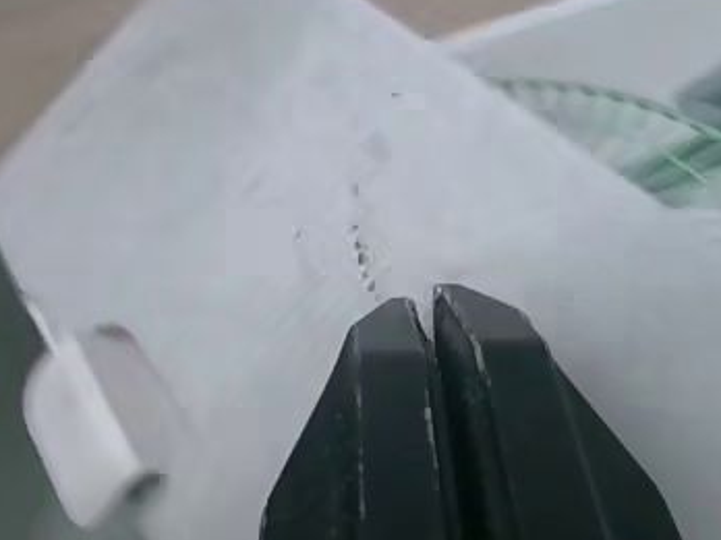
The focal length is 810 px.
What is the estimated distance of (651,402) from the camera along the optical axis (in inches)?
3.72

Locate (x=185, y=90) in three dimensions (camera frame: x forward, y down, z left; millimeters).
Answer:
(155, -34, 33)

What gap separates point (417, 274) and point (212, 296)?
0.04 meters

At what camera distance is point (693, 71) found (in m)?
0.21

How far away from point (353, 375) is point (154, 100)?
0.10 metres

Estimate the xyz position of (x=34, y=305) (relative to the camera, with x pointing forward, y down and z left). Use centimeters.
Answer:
(15.4, 0.7, 6.1)

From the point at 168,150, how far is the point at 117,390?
0.05 meters

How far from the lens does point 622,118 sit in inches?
7.64

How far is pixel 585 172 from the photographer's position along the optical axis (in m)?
0.12

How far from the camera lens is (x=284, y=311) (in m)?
0.12

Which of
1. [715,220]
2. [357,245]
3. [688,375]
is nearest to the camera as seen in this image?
[688,375]

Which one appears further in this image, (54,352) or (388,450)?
(54,352)

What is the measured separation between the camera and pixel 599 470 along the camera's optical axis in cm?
6.7

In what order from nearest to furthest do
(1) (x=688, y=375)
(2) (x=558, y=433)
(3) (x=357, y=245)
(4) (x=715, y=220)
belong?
1. (2) (x=558, y=433)
2. (1) (x=688, y=375)
3. (3) (x=357, y=245)
4. (4) (x=715, y=220)

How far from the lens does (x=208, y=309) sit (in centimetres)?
13.2

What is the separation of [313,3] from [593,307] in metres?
0.08

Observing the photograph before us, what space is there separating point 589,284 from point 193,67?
8.8cm

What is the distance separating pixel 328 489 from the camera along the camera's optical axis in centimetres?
6.8

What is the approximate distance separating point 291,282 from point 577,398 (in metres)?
0.06

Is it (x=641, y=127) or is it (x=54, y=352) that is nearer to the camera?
(x=54, y=352)

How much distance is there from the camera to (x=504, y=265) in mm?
111

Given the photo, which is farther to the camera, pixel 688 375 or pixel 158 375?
pixel 158 375

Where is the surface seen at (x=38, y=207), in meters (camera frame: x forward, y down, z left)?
(0.164, -0.012, 0.064)
